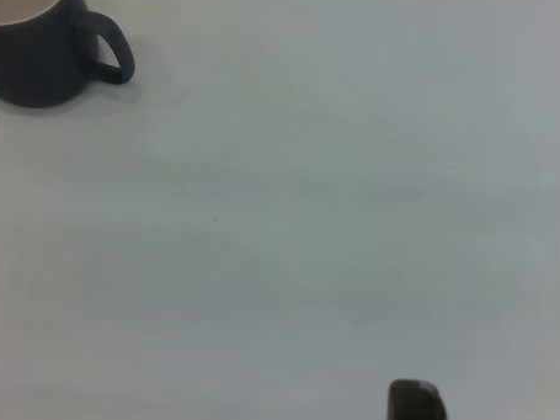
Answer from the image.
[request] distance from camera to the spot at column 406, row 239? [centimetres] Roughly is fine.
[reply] 53
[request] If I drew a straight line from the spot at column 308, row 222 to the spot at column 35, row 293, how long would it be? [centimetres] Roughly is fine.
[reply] 19
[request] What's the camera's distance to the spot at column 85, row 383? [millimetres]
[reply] 474
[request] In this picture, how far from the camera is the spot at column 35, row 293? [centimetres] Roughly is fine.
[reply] 50
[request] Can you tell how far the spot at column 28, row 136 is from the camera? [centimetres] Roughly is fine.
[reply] 57
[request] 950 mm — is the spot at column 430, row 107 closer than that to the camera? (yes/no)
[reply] Yes
